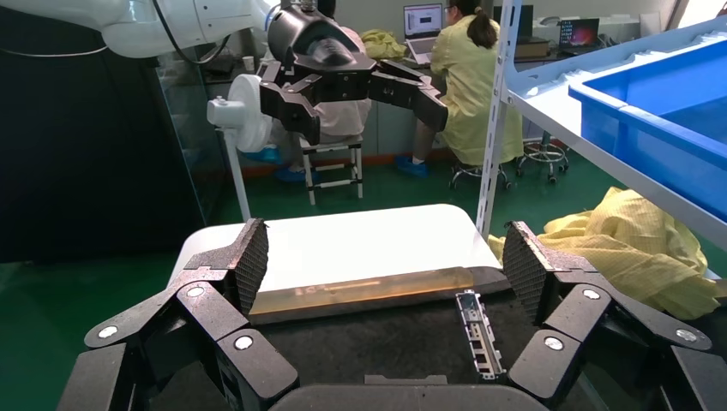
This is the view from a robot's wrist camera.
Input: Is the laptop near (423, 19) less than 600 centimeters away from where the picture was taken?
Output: yes
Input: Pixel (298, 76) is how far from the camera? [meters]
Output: The z-distance from the camera to pixel (298, 76) is 0.326 meters.
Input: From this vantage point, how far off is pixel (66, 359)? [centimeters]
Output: Measured from the camera, pixel (66, 359) is 149.4 centimeters away.
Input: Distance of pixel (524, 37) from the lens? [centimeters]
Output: The depth of pixel (524, 37) is 273.3 centimeters.
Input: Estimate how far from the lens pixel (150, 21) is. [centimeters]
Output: The range from the camera to pixel (150, 21) is 49.8 centimeters.
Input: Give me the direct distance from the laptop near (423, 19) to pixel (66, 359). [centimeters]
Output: Between the laptop near (423, 19) and pixel (66, 359), the distance is 266.8 centimeters.
